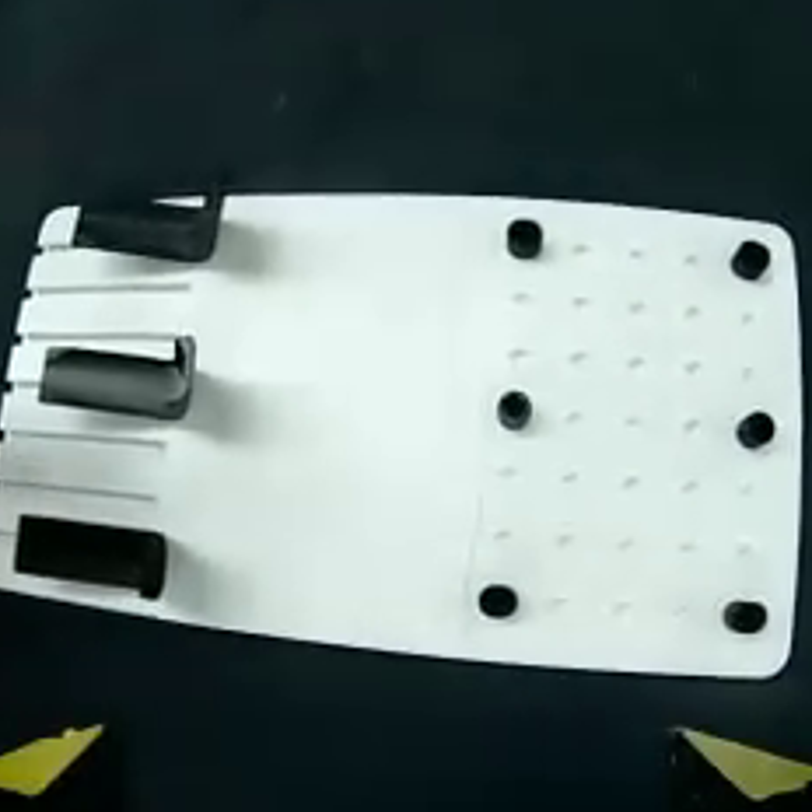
(1) What's the minimum gripper opening that fits around the board near column 344, row 453? Round it.
Solution: Something like 16cm.
(2) From where this photo was taken, how far away is the stands near column 113, row 379? Round it.
Solution: It's about 23cm away.
